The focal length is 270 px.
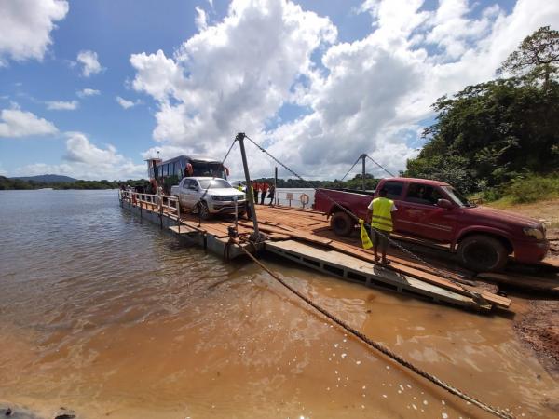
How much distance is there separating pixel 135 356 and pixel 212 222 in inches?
302

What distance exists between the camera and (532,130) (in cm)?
1977

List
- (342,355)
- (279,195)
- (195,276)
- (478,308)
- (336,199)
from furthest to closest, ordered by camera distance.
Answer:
1. (279,195)
2. (336,199)
3. (195,276)
4. (478,308)
5. (342,355)

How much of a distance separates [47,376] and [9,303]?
3.58 metres

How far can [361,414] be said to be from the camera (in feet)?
9.11

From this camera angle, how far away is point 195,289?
6.24m

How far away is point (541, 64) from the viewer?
21.1m

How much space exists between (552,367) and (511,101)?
982 inches

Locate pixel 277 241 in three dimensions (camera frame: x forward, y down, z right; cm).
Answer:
(819, 96, -7)

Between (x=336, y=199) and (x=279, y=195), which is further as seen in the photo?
(x=279, y=195)

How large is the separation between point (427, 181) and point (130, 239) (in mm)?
11557

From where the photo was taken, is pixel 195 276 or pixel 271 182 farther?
pixel 271 182

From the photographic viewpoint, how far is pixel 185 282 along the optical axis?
6637mm

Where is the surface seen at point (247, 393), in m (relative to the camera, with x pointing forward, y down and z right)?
(3.11, 2.08, -0.36)

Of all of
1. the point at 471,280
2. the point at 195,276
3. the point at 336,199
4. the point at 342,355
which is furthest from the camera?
the point at 336,199

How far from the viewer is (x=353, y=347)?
388cm

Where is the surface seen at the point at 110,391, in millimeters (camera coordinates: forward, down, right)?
(3184, 2114, -1963)

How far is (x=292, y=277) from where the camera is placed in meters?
6.68

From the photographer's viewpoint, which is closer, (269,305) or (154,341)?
(154,341)

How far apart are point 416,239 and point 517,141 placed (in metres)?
18.9

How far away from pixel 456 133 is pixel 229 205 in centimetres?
2125

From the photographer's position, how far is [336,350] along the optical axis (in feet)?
12.6

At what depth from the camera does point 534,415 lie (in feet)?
8.76
